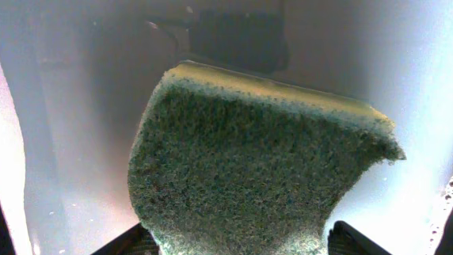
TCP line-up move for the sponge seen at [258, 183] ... Right: 0.2in; up: 1.2in
